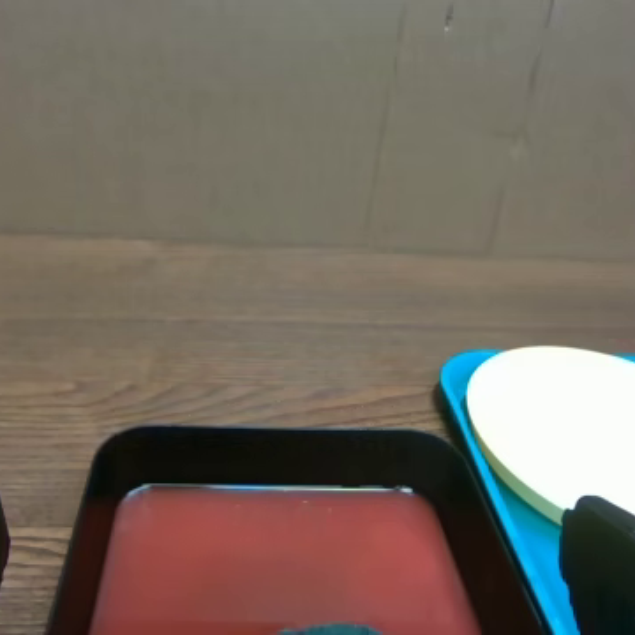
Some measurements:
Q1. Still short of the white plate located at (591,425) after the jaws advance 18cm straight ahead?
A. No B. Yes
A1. B

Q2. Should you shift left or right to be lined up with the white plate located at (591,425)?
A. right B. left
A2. A

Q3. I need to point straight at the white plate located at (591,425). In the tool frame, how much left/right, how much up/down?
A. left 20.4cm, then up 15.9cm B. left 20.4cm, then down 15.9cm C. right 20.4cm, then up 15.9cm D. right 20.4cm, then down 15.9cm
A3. D

